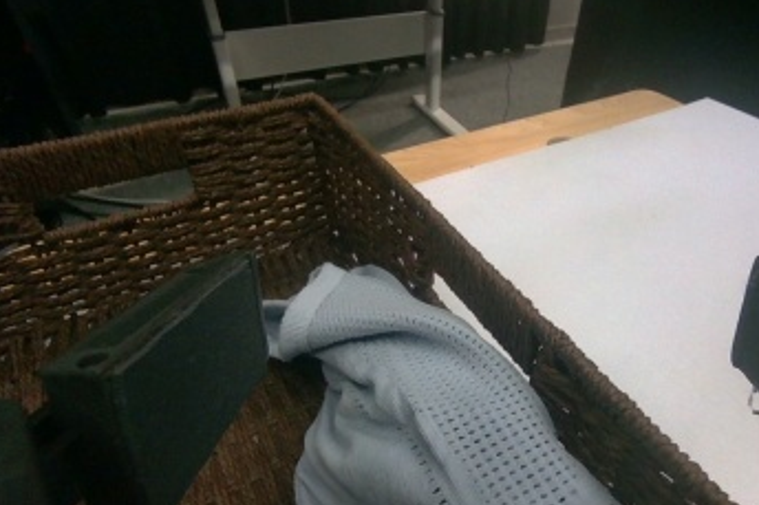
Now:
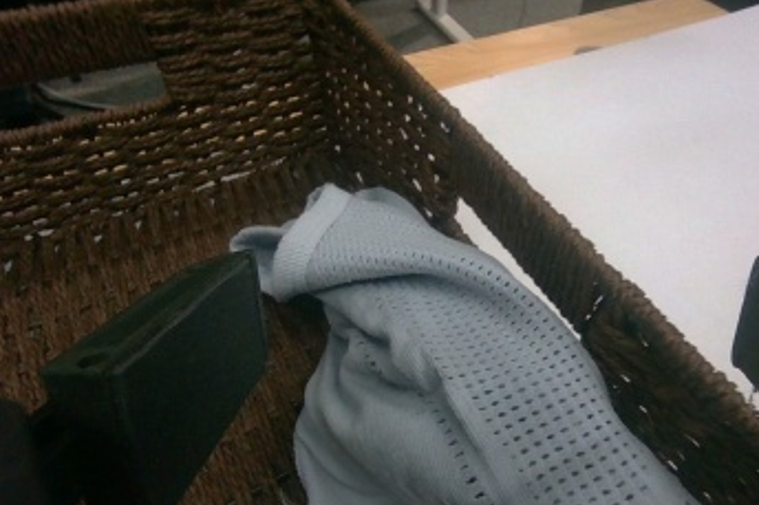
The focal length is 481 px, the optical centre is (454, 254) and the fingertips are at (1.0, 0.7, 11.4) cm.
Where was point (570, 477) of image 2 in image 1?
[515, 485]
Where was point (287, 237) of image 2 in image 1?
[292, 305]
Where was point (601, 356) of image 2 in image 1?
[544, 392]
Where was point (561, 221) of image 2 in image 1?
[507, 284]
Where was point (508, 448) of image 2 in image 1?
[466, 464]
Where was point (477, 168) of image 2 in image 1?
[444, 246]
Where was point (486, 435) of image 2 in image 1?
[448, 454]
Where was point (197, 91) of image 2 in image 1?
[219, 190]
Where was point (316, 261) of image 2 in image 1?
[315, 323]
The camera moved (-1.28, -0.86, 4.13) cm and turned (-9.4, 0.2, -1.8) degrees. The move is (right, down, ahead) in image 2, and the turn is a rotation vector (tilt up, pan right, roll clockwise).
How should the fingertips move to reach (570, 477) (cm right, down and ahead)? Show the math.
Match in image 1: (515, 485)
Lens distortion: small
Without the rotation = (515, 485) rotated by (9.4, -0.2, 1.8) degrees = (504, 396)
Disparity in y = 396 - 477 = -81 px
Pixels from centre = 396 - 254 = 142 px
Depth = (focal length × move down - pixels from centre × move ahead) / disparity = (481 × (-0.86) - 142 × 4.13) / (-81) = (-413.66 - 586.46) / (-81) = -1000.12 / (-81) = 12.3 cm
Right of the camera = (x - centre x) × depth / focal length = (570 - 454) × 12.3 / 481 = 3.0 cm
Down from the camera = (y - centre y) × depth / focal length = (477 - 254) × 12.3 / 481 = 5.7 cm
From the fingertips = (right, down, depth) - fingertips = (3.0, 5.7, 12.3) - (1.0, 0.7, 11.4) = (2.0, 5.0, 0.9) cm
Would closing now pinch that exact spot? no
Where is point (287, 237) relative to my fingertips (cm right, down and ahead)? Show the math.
Match in image 1: (292, 305)
Lens distortion: small
Without the rotation = (292, 305) rotated by (9.4, -0.2, 1.8) degrees = (290, 221)
Disparity in y = 221 - 237 = -16 px
Pixels from centre = 221 - 254 = -33 px
Depth = (focal length × move down - pixels from centre × move ahead) / disparity = (481 × (-0.86) - (-33) × 4.13) / (-16) = (-413.66 - (-136.29)) / (-16) = -277.37 / (-16) = 17.3 cm
Right of the camera = (x - centre x) × depth / focal length = (287 - 454) × 17.3 / 481 = -6.0 cm
Down from the camera = (y - centre y) × depth / focal length = (237 - 254) × 17.3 / 481 = -0.6 cm
From the fingertips = (right, down, depth) - fingertips = (-6.0, -0.6, 17.3) - (1.0, 0.7, 11.4) = (-7.0, -1.3, 5.9) cm
Would closing now pinch that exact spot? no
